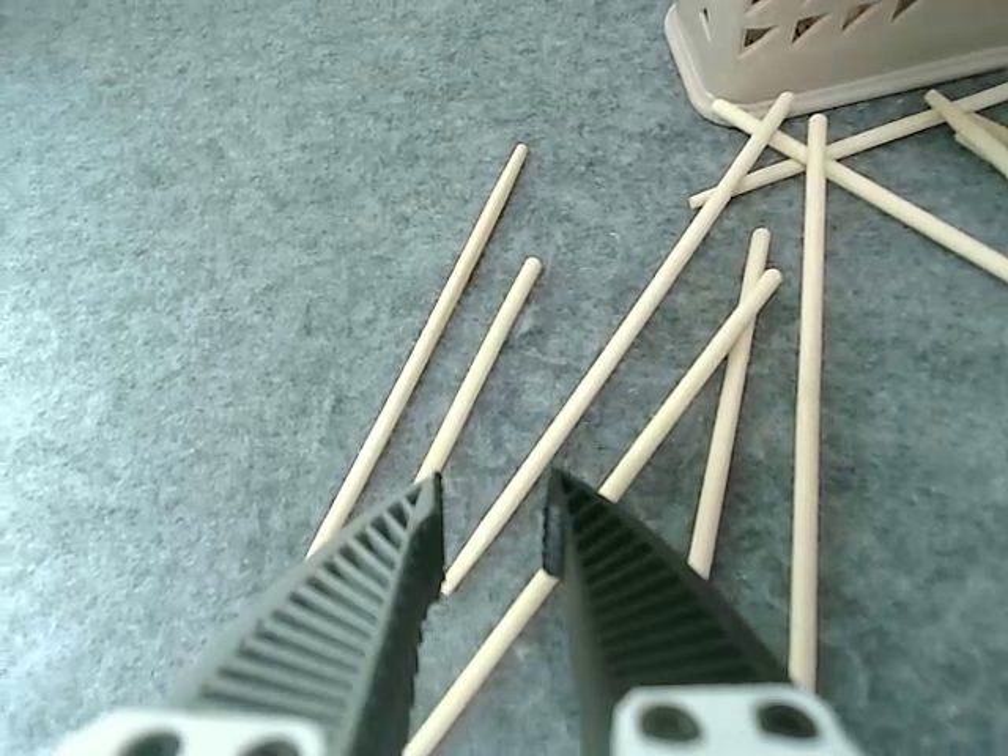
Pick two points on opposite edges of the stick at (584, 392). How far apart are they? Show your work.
True span ≈ 19.6 cm
Edge pixels: (444, 592), (793, 96)
Span in pixels = sqrt((793 - 444)^2 + (592 - 96)^2) = 606 px
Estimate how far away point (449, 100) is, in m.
0.283
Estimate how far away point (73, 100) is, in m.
0.323
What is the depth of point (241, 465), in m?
0.224
